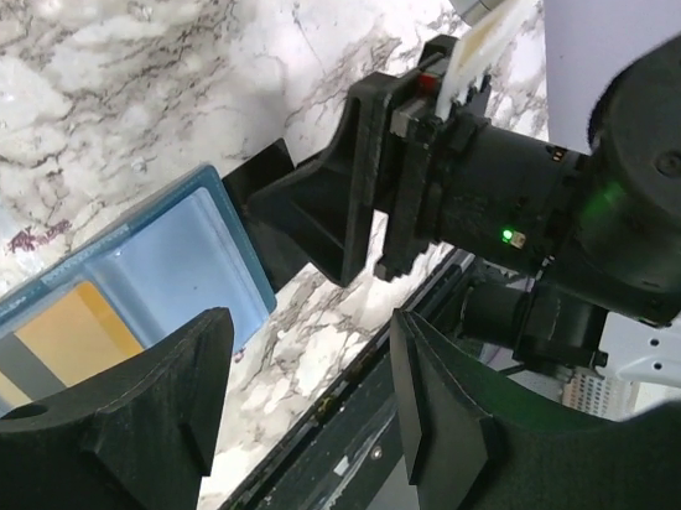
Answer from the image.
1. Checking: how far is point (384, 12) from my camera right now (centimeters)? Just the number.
35.1
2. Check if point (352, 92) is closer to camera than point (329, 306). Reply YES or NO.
YES.
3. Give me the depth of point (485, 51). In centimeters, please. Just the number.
18.5
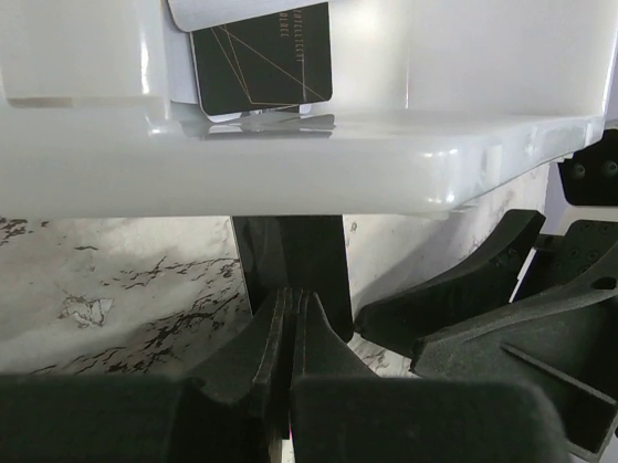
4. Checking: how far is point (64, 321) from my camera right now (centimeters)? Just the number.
9.8
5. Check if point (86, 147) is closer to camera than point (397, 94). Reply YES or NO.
YES.
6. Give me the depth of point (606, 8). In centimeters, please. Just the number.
14.5
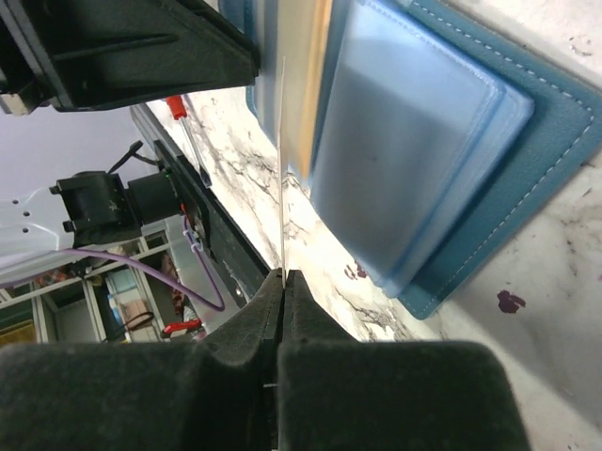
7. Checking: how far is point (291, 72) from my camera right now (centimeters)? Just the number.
15.3
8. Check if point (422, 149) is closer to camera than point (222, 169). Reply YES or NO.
YES.
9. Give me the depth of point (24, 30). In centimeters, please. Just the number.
13.7
